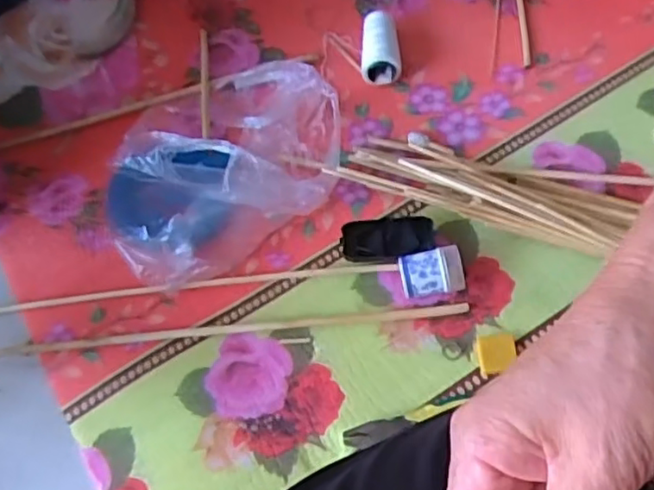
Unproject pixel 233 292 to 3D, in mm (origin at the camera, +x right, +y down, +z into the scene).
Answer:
(-110, 56, 750)

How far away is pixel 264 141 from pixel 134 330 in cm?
29.3

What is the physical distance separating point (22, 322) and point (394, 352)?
43.5 centimetres

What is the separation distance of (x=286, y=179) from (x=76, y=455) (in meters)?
0.376

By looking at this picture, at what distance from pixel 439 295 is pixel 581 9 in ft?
1.717

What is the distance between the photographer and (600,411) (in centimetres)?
20.9

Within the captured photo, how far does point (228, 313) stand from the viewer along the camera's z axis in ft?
2.443

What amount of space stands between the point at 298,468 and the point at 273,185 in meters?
0.307

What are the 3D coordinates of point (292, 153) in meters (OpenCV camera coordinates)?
(-0.044, -0.118, 0.827)

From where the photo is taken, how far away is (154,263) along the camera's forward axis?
2.407 feet

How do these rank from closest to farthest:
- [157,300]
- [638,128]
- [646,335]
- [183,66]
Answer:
[646,335], [157,300], [638,128], [183,66]

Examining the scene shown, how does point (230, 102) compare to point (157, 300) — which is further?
point (230, 102)

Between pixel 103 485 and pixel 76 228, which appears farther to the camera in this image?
pixel 76 228

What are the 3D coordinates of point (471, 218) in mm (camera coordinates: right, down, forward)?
(173, -31, 763)

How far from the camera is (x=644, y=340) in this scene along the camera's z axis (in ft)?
0.701

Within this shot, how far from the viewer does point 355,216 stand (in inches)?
31.09

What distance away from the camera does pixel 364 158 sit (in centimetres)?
81.2

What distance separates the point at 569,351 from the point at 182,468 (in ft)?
1.741

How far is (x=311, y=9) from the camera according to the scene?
968 mm

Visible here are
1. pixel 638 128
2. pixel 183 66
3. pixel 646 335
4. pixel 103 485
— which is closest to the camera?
pixel 646 335

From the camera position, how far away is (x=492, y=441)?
0.224m

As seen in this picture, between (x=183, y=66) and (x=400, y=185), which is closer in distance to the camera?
(x=400, y=185)

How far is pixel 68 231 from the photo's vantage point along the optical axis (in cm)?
81.2
